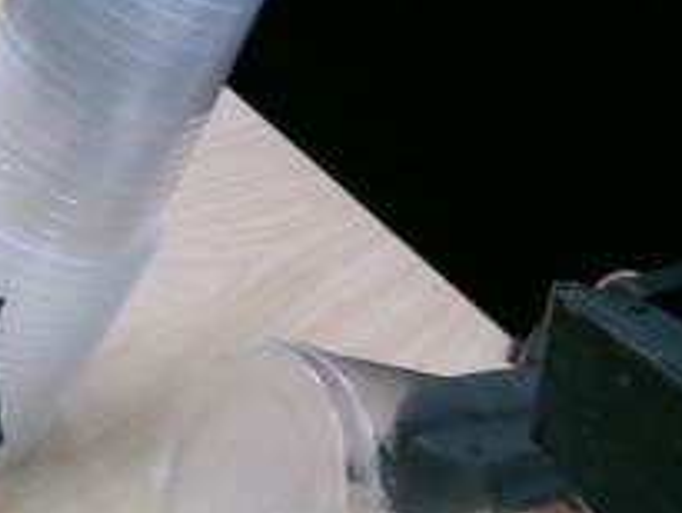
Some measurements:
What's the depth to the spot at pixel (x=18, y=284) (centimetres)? I'd say 17.1 cm.
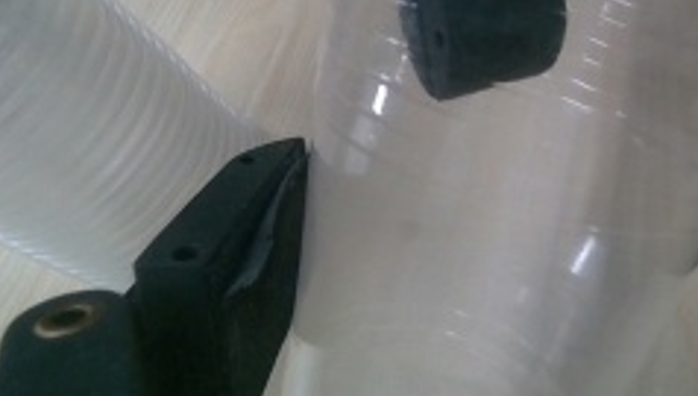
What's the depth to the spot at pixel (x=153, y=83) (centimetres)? I'd say 17.8 cm.
